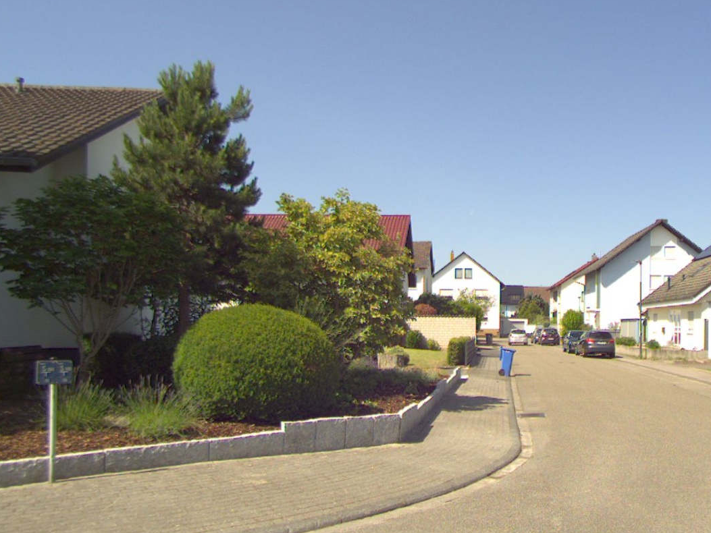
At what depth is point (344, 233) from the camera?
472 inches

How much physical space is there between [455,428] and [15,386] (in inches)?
258

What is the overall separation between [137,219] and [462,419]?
5.71m

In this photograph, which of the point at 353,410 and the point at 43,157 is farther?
the point at 43,157

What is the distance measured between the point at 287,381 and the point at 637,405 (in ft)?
24.5

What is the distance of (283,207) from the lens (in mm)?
13209

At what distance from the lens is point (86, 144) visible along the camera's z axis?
15.0 metres

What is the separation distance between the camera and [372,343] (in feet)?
43.3

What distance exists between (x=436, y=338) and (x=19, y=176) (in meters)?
24.4

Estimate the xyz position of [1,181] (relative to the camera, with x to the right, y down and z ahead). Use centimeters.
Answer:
(-633, -144, 1302)

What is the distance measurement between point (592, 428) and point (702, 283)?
29364 mm

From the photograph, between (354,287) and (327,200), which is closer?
(354,287)

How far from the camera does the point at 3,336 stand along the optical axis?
12891 millimetres

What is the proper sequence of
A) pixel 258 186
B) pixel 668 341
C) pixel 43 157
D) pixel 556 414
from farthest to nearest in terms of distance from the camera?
pixel 668 341, pixel 258 186, pixel 43 157, pixel 556 414

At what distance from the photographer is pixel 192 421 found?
8.04 metres

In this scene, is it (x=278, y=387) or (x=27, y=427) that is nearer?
(x=27, y=427)

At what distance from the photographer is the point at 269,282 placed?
12671mm

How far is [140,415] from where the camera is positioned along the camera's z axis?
777 cm

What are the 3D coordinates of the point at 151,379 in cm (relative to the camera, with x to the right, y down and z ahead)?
(-326, 178, 1112)

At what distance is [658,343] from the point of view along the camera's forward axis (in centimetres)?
3891

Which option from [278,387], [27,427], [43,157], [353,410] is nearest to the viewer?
[27,427]

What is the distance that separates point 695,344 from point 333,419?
33.7 metres

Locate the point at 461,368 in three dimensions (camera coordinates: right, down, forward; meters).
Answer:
(3.63, 3.32, 22.22)
